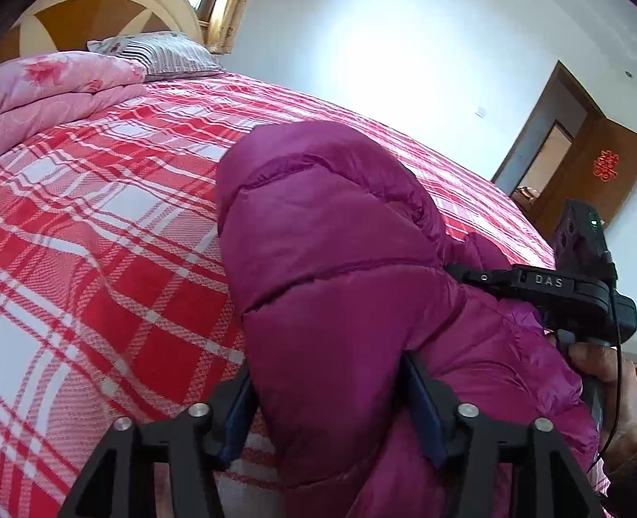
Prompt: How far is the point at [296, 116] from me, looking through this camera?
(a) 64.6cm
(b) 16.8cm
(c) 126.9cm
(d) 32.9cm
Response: (a) 64.6cm

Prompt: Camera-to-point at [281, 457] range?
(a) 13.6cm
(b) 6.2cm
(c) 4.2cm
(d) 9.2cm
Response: (d) 9.2cm

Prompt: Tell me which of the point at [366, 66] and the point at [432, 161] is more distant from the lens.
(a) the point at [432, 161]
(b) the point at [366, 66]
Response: (b) the point at [366, 66]

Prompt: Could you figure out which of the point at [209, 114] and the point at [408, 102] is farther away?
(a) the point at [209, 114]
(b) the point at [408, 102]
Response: (b) the point at [408, 102]

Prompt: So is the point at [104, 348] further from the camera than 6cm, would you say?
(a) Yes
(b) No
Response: (a) Yes

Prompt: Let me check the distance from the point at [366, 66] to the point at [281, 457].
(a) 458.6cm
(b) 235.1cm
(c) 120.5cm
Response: (b) 235.1cm

